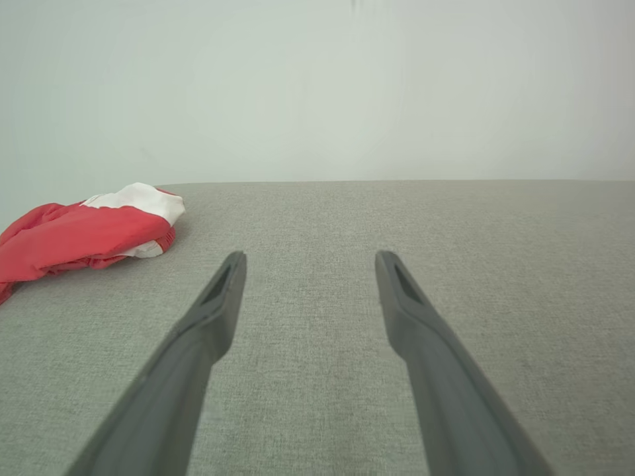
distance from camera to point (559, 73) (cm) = 56.1
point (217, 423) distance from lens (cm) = 18.3
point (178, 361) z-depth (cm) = 6.8
